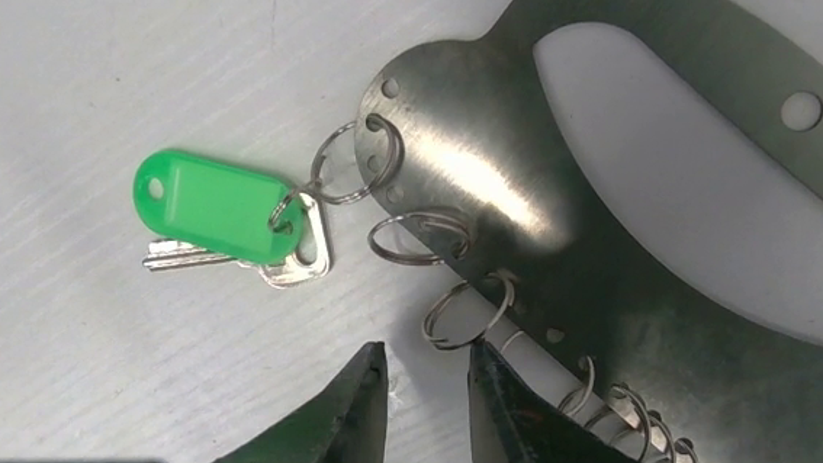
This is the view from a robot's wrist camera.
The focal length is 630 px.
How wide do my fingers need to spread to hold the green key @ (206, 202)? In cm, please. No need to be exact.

2 centimetres

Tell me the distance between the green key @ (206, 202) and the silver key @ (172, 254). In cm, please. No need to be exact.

2 centimetres

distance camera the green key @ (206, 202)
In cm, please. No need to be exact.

16 centimetres

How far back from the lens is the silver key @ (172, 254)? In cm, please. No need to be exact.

17 centimetres

